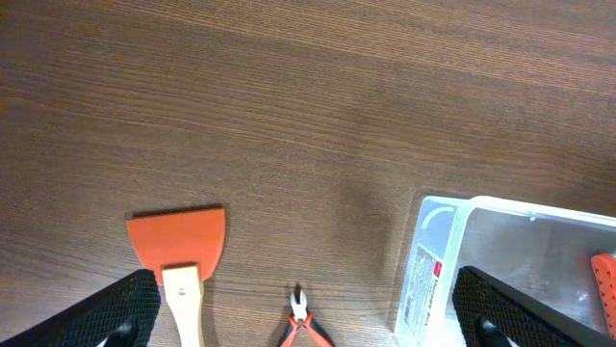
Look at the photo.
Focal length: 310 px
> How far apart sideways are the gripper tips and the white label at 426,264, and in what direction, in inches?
4.2 to the right
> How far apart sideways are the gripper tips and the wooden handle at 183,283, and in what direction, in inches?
4.9 to the left
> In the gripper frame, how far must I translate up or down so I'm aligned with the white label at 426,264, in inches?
5.0 down
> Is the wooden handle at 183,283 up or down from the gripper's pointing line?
down
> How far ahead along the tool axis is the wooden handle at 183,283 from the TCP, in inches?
6.2
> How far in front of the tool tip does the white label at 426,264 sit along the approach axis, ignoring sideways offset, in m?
0.148
